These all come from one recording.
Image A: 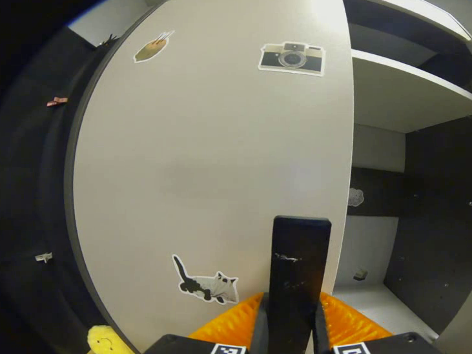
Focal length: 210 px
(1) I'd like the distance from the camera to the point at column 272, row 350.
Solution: About 9.7cm from the camera.
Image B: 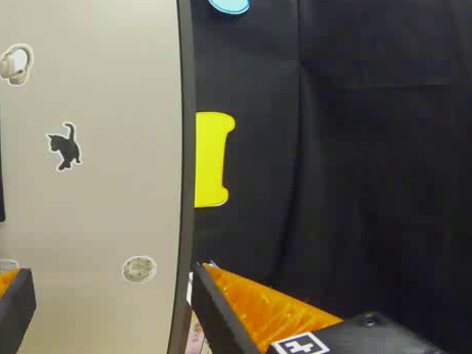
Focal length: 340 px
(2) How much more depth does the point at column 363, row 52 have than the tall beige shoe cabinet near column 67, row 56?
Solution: About 62.7cm.
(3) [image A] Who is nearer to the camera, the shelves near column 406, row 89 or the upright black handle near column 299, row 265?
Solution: The upright black handle is nearer.
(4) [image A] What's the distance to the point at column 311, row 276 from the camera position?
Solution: The point at column 311, row 276 sits about 9.2cm away.
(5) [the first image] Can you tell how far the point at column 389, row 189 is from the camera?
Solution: The camera is 36.5cm from the point at column 389, row 189.
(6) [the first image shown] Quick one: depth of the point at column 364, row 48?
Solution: I'd estimate 27.8cm.
